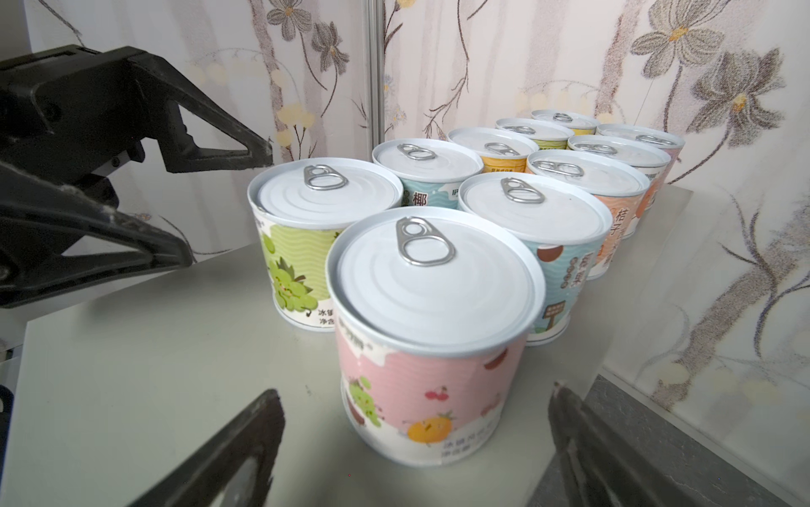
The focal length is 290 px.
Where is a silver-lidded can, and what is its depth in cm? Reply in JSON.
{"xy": [310, 196], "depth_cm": 14.1}
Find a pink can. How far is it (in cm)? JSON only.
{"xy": [437, 284], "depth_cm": 9.4}
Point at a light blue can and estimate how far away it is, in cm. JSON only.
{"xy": [558, 219], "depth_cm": 13.5}
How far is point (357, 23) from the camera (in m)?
0.693
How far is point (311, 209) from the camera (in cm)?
13.1
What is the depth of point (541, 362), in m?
0.143
